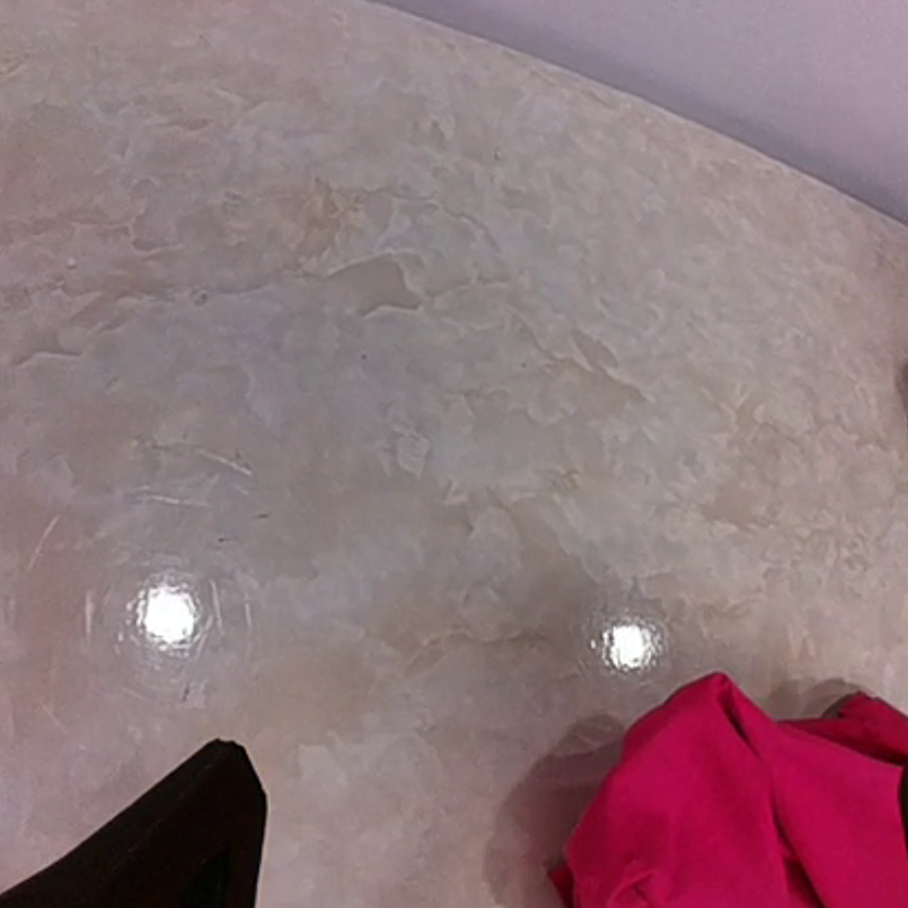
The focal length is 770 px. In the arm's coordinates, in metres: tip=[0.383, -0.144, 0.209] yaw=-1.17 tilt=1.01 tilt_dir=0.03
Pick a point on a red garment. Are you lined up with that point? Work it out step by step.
Red garment: pixel (735, 816)
Spot straight below the gripper: (295, 756)
Error right in the image ≈ 0.125 m
Error up in the image ≈ -0.017 m
Image right, in the arm's axes = (cos(yaw), sin(yaw)) = (cos(-1.17), sin(-1.17)) = (0.390, -0.921)
Image up, in the arm's axes = (-sin(yaw), cos(yaw)) = (0.921, 0.390)
Move = error right × image right + error up × image up = 0.125 × (0.390, -0.921) + (-0.017) × (0.921, 0.390) = (0.033, -0.122) m
New position = tip + move = (0.383, -0.144) + (0.033, -0.122) = (0.416, -0.266) m
Distance to move = √(0.033² + (-0.122)²) = 0.126 m
Lined up (within 0.02 m)? 0.126 ≥ 0.02, so no
